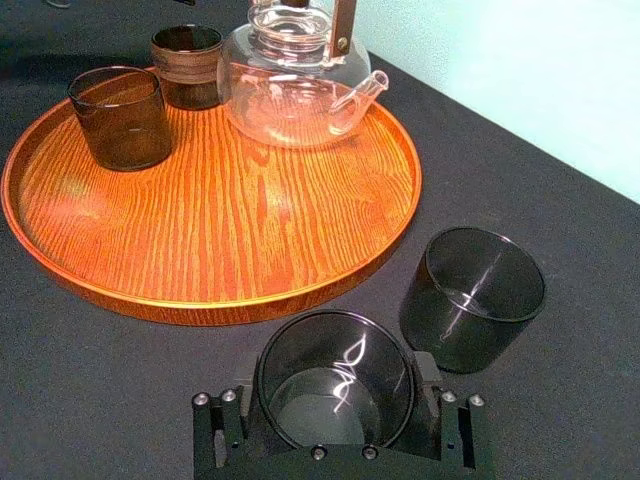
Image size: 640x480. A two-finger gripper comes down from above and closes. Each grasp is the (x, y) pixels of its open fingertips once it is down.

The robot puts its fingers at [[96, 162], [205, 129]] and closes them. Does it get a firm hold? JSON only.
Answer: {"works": false, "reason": "slips"}

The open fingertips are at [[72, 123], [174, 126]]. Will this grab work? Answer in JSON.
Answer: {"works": true}

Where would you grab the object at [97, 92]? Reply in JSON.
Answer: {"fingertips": [[66, 130], [179, 112]]}

